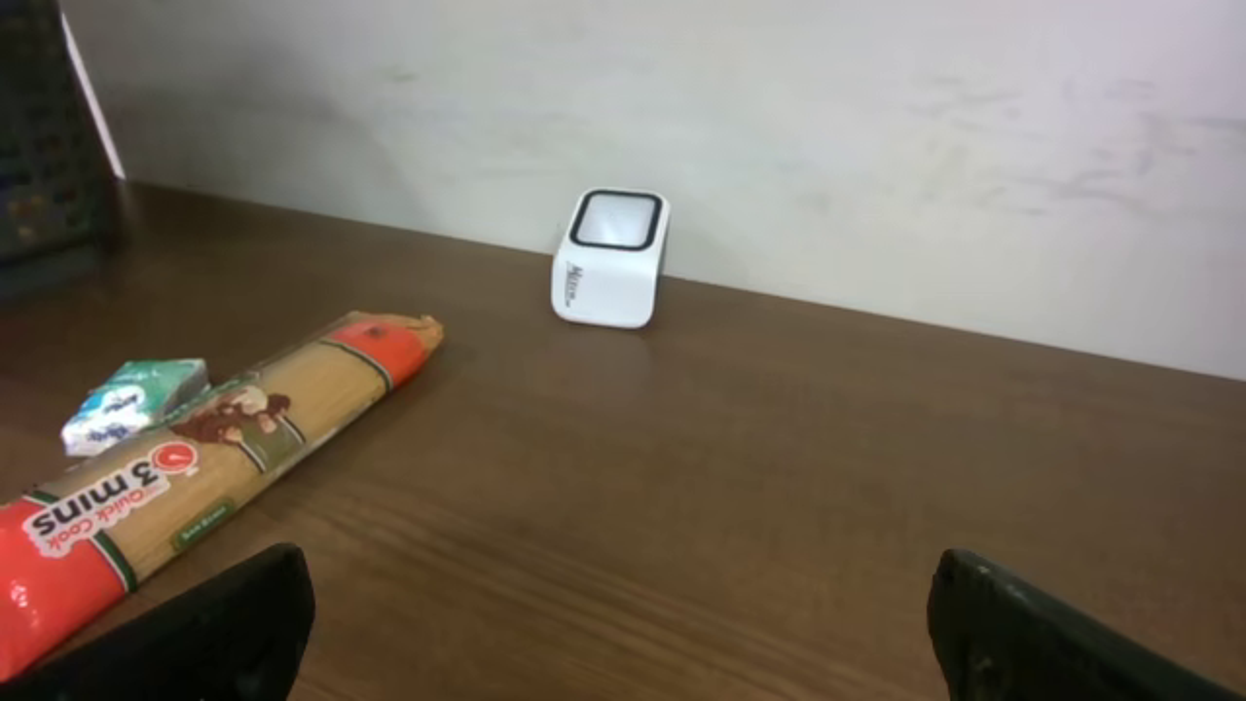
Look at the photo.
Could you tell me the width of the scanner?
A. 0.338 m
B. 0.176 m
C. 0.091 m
C
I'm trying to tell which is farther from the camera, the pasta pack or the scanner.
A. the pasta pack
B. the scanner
B
